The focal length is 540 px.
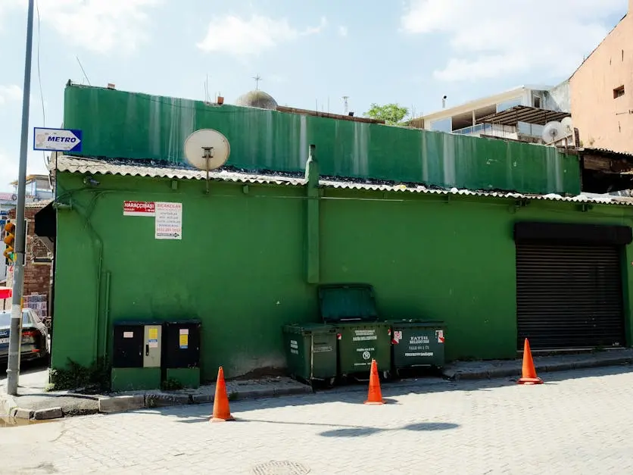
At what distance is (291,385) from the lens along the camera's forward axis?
10.3 meters

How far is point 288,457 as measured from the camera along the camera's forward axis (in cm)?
582

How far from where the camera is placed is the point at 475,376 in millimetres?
11276

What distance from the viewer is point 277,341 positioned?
36.5 ft

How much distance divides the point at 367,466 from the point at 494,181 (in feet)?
43.6

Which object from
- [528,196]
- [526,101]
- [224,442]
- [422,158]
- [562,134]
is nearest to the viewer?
[224,442]

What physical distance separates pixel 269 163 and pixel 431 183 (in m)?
4.92

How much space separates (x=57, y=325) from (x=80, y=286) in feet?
2.55

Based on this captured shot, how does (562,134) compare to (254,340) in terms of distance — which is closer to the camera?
(254,340)

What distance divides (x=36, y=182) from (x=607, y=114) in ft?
114

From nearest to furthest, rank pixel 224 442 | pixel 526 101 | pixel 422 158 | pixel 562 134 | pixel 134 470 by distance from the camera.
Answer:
pixel 134 470, pixel 224 442, pixel 422 158, pixel 562 134, pixel 526 101

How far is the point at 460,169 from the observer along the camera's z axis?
16.6m

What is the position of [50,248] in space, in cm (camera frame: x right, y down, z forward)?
(-721, 29, 1460)

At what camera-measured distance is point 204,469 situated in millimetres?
5497

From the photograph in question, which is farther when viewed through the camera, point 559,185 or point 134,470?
point 559,185

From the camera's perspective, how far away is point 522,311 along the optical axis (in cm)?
1350

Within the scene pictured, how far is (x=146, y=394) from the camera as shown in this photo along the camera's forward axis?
903cm

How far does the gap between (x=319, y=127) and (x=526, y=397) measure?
914cm

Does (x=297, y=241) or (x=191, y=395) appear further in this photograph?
(x=297, y=241)

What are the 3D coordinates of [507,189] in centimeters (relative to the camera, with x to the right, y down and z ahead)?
(599, -152, 1712)

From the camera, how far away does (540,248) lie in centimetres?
1378

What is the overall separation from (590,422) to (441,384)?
3.74 m

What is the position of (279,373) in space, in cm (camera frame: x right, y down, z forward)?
(-77, 279, 1110)
